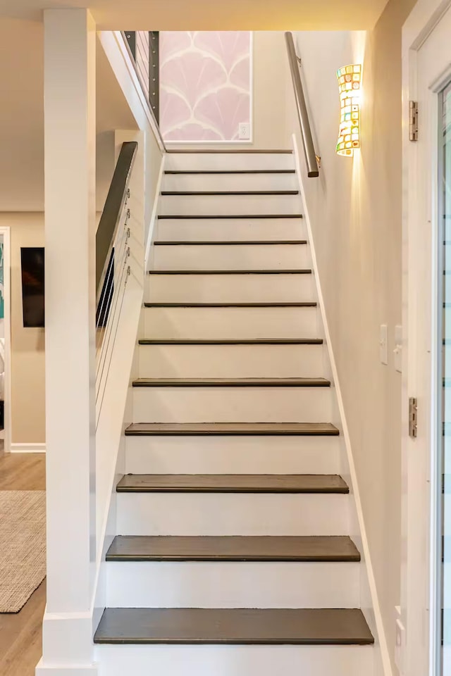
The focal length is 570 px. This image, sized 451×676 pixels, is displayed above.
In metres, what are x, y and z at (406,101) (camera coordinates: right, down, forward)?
(0.50, -0.66, 1.57)

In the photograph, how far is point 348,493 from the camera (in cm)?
235

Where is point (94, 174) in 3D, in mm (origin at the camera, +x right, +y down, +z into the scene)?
(-465, -580, 2006)

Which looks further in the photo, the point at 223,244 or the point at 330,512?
the point at 223,244

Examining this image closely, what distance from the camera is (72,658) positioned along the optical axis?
1910 mm

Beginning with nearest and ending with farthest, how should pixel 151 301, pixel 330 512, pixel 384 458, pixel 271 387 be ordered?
pixel 384 458
pixel 330 512
pixel 271 387
pixel 151 301

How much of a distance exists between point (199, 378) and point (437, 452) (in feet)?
5.52

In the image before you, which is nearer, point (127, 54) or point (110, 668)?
point (110, 668)

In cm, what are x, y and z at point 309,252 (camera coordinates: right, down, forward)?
(52, -54, 356)

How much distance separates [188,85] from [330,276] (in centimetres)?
338

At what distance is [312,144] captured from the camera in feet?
9.33

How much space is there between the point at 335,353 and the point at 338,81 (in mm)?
1235

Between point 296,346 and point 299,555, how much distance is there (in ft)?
3.97

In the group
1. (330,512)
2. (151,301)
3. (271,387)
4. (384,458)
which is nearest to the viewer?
(384,458)

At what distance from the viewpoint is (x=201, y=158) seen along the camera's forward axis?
4344mm

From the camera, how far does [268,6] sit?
5.93 ft

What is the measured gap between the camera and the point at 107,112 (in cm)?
275

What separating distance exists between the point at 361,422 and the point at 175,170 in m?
2.76

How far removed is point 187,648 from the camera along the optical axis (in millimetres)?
1941

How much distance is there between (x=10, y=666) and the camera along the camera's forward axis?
2133 millimetres

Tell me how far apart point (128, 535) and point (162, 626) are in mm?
442

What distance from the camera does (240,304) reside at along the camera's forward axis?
327cm

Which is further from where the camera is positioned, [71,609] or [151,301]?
[151,301]
